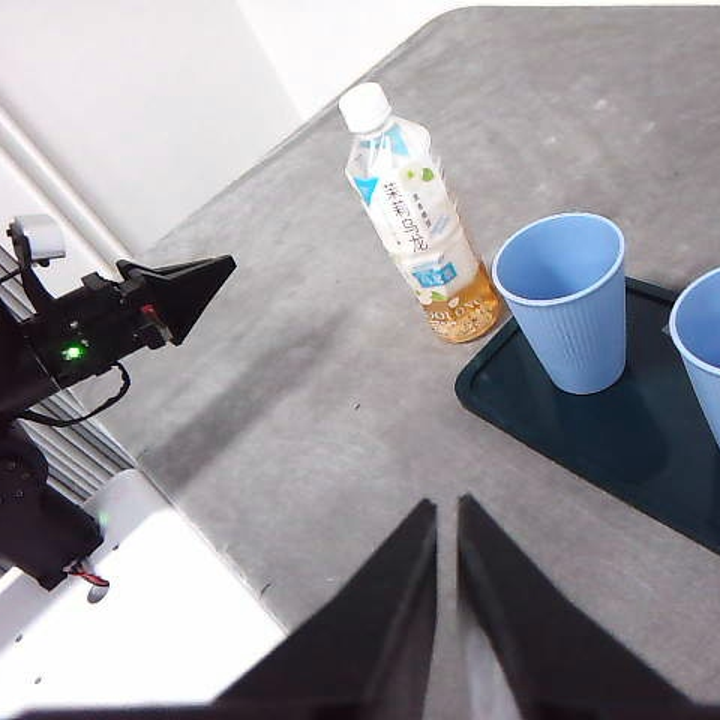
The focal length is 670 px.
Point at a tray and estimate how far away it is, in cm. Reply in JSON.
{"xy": [636, 438], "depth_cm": 43.6}
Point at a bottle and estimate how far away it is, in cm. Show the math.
Location: (393, 171)
Edges: (376, 229), (449, 197)
Apparent size = √((449 − 376)² + (229 − 197)²) = 80 px
True size ≈ 5.5 cm
Depth = focal length × true size / apparent size = 670 × 5.5 / 80 = 46.1 cm
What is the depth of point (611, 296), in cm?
41.0
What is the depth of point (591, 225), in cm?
43.4
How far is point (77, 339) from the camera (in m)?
0.460
